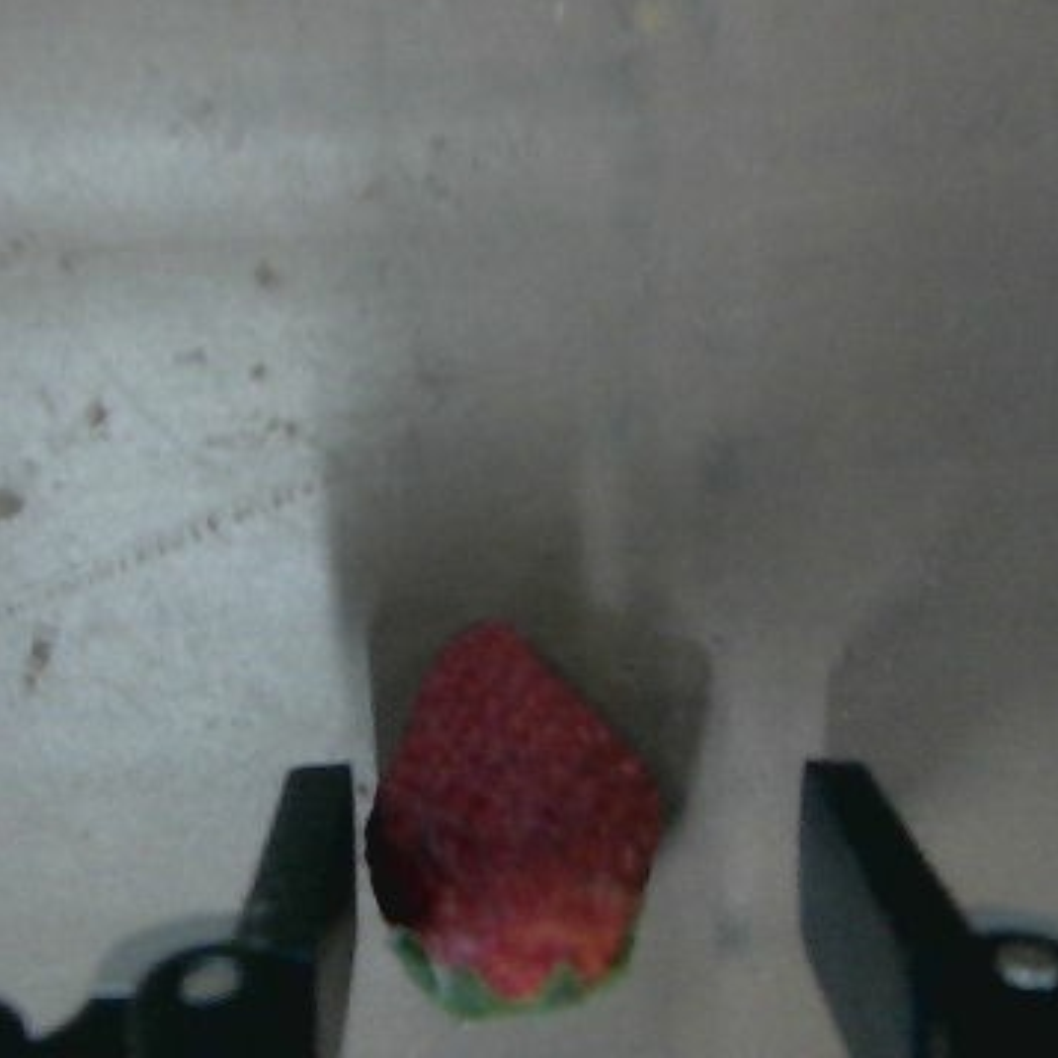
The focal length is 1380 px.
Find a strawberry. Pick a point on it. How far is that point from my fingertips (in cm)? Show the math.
Where the fingertips would meet: at (577, 846), depth ≈ 16.0 cm
Strawberry: at (511, 834), depth ≈ 13.6 cm
Ahead = object depth - fingertip depth = 13.6 - 16.0 = -2.4 cm
Right of the fingertips ≈ -0.8 cm
Down from the fingertips ≈ -1.0 cm
Straight-line distance = √(ahead² + right² + down²) = √((-2.4)² + (-0.8)² + (-1.0)²) = 2.7 cm
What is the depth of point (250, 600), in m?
0.159
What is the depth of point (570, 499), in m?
0.154
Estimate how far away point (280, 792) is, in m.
0.164
